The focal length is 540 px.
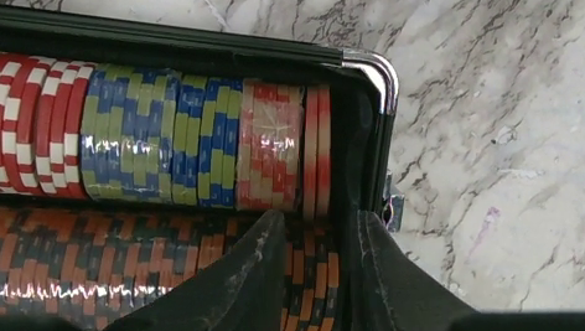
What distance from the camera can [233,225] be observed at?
0.17 meters

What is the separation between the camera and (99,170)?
0.488 ft

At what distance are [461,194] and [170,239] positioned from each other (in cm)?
11.4

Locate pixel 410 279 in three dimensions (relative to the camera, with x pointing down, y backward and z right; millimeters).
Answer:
(20, -94, 21)

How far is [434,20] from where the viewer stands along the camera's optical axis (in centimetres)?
19.2

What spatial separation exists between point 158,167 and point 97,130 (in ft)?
0.06

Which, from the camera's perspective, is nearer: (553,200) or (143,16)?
(143,16)

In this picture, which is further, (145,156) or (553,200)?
(553,200)

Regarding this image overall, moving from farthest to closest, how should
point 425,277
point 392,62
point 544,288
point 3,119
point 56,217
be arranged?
1. point 544,288
2. point 392,62
3. point 56,217
4. point 3,119
5. point 425,277

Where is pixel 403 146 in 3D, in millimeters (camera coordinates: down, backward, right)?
(-7, -203, 43)

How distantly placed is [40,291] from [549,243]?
0.19 meters

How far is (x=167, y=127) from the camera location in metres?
0.15

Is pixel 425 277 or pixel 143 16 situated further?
pixel 143 16

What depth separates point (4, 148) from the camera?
0.14 m

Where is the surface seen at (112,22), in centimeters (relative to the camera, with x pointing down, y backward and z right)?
(-3.9, -15.3, -4.9)

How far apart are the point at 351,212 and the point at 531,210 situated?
0.10m

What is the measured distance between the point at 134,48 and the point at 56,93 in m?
0.02

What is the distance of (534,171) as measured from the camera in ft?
0.69

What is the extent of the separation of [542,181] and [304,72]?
0.383ft

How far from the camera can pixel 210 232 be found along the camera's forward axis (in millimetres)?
166

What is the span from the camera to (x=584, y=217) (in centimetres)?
21.8

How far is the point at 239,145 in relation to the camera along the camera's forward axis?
0.15 metres

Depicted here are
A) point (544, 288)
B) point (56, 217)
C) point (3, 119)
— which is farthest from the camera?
point (544, 288)
